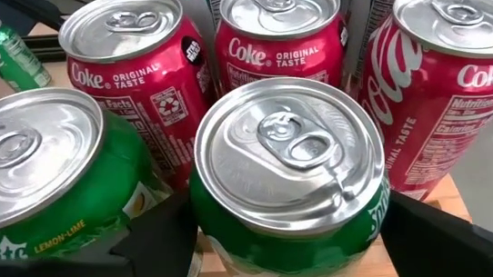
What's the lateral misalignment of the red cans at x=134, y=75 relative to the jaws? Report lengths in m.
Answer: Left 0.065 meters.
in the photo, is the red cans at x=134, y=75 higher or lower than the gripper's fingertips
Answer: Higher.
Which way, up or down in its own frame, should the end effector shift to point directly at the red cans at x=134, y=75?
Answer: Up.
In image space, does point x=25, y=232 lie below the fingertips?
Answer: Yep.
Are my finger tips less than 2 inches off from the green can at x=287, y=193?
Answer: Yep.
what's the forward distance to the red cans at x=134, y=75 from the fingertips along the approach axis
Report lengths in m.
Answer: About 0.029 meters.
